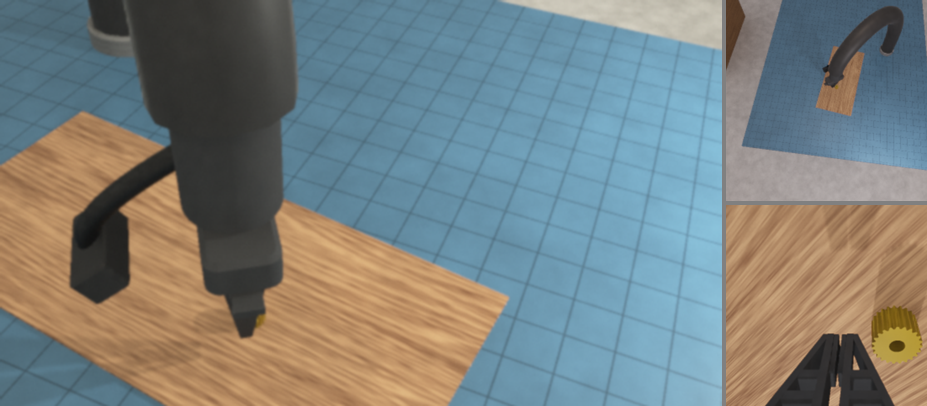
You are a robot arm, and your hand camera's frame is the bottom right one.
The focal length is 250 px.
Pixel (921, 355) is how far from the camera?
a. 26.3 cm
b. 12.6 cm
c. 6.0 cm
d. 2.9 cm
b
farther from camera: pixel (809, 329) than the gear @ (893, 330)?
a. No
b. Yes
b
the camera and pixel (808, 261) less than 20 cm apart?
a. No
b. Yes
b
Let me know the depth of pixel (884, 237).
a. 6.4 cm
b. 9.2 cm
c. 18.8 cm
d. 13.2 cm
b
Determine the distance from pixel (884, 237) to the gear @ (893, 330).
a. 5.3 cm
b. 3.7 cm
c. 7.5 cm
b
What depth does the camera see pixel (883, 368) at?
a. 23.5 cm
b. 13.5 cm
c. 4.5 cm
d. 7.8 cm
b
